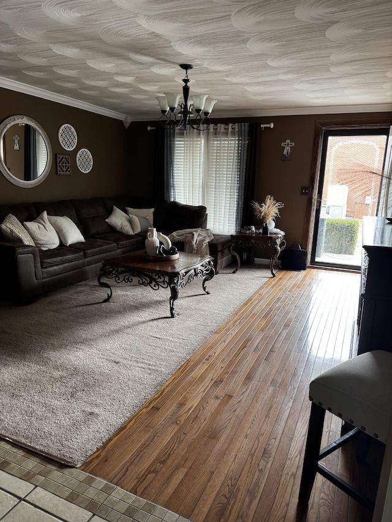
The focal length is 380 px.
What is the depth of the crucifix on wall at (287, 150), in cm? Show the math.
Edges: (287, 139), (287, 160)
True size ≈ 33.8 cm
Size in pixels = 160 - 139 = 21 px
Distance from the camera = focal length * true size / size in pixels = 380 * 33.8 / 21 = 611.6 cm
